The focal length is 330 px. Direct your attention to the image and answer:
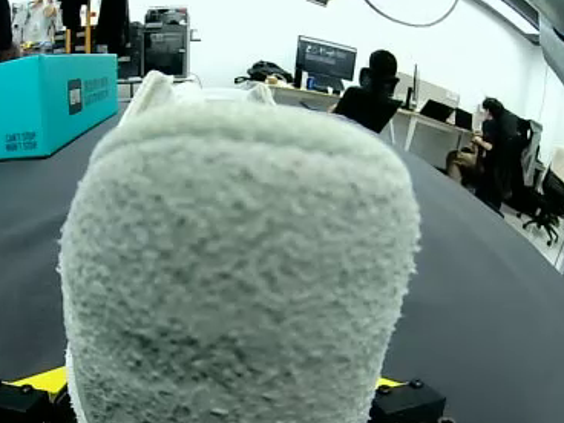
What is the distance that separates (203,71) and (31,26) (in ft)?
6.219

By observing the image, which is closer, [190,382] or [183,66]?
[190,382]

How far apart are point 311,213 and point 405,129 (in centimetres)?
349.8

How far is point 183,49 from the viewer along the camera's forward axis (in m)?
2.301

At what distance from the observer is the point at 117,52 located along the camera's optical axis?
193.8 cm

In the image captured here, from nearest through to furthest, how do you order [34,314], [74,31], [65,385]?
[65,385], [34,314], [74,31]

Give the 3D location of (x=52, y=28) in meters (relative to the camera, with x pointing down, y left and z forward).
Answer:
(-1.911, 2.068, 2.209)

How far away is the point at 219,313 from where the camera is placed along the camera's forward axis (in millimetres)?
44

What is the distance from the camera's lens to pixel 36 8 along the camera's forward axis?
207.1cm

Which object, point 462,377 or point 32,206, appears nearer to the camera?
point 462,377

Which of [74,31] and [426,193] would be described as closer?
[426,193]

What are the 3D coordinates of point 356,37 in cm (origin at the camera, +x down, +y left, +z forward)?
(-175.3, -83.7, 290.8)

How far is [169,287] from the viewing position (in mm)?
43

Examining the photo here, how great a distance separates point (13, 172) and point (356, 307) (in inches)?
16.04

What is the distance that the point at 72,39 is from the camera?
1927 mm

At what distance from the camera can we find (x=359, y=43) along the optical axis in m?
2.936

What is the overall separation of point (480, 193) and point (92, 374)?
3.627 m

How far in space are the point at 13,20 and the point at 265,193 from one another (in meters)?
3.858

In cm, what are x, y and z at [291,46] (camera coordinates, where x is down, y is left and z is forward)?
(-155.6, -16.6, 280.2)

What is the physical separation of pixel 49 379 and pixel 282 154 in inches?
3.44

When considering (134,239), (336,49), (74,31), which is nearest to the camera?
(134,239)

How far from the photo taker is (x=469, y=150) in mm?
2933

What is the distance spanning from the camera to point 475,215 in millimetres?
408
